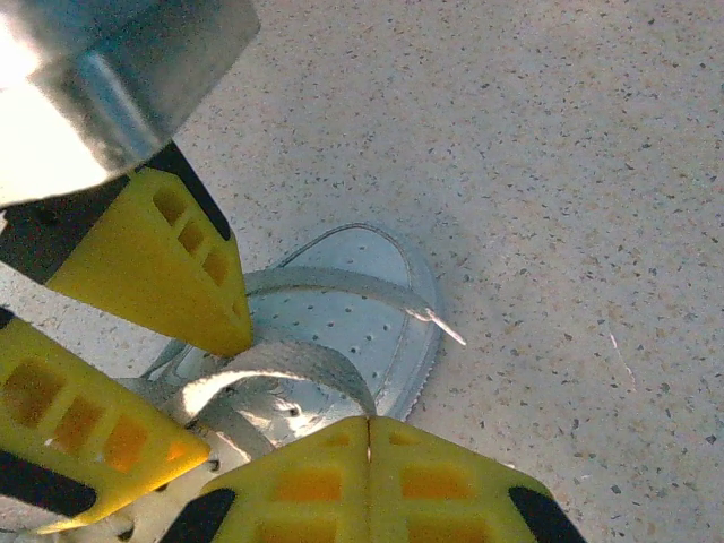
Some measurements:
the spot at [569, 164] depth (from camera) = 23.0 cm.
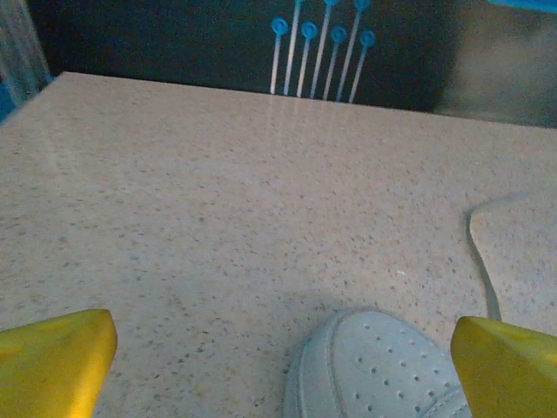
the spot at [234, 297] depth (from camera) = 23.5 cm.
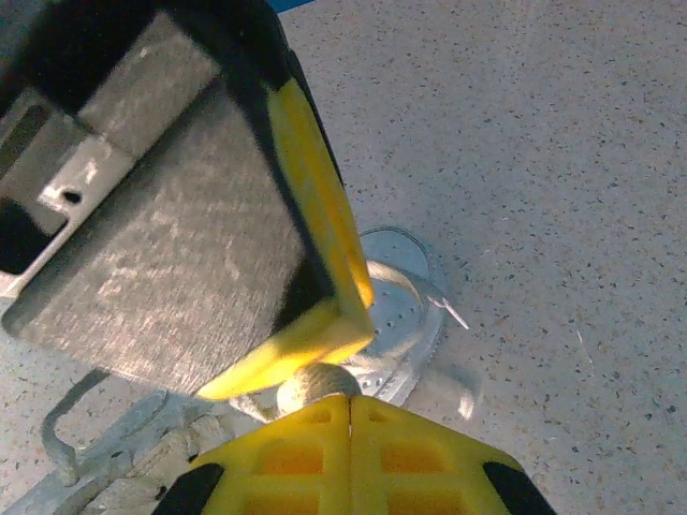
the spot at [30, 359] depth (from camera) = 26.4 cm.
